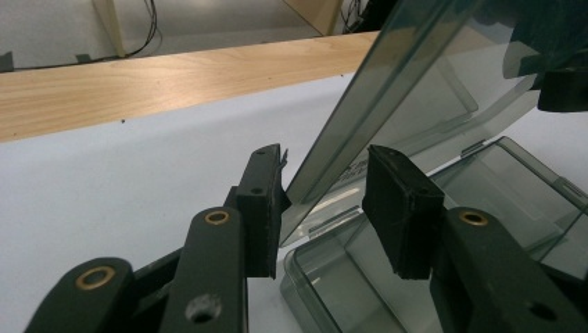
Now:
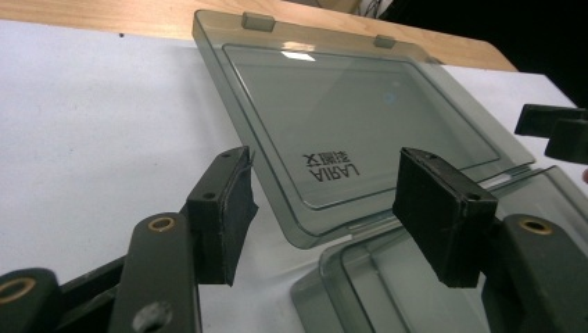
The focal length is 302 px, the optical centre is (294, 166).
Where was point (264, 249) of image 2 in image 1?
hidden
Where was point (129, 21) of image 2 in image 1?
[128, 104]
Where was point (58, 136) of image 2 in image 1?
[94, 211]
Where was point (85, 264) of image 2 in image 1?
hidden
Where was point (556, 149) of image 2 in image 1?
moved
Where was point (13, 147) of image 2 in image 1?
[66, 226]
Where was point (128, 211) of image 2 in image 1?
[151, 254]
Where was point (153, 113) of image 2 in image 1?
[156, 176]
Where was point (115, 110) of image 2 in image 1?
[129, 181]
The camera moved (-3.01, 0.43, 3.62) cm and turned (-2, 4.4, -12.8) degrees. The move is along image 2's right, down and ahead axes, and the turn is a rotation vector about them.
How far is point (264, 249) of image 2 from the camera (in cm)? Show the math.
Same point in image 1: hidden, so can't triangulate
Depth by eye ≈ 12.5 cm
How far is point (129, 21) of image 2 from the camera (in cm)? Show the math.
Same point in image 1: (128, 104)
Lens distortion: small
With the camera's turn undone = (128, 104) rotated by (2, -4.4, 12.8) degrees = (115, 50)
Disparity in y = 50 - 21 = 29 px
Pixels from centre = 50 - 166 = -116 px
Depth = (focal length · move down - pixels from centre · move ahead) / disparity = (302 · 0.43 - (-116) · 3.62) / 29 = (129.86 - (-419.92)) / 29 = 549.78 / 29 = 19.0 cm
